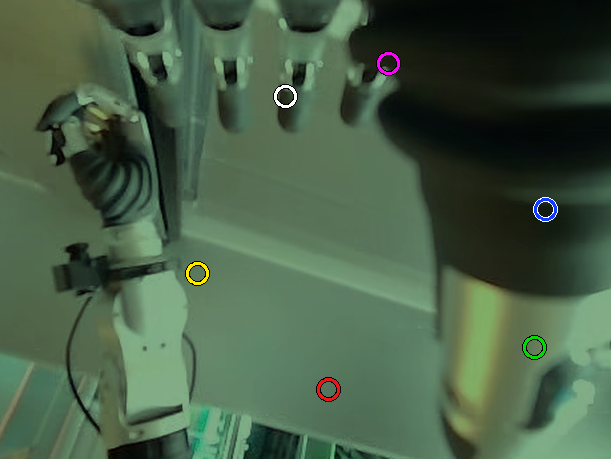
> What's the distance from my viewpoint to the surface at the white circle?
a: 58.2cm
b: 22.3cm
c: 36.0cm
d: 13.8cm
b
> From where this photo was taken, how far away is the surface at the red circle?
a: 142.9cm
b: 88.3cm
b
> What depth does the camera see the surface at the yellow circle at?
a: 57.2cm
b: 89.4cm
b
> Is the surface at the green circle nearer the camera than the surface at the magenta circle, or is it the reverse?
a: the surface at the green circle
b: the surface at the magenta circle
b
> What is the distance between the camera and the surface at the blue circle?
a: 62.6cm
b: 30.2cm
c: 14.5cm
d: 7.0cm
d
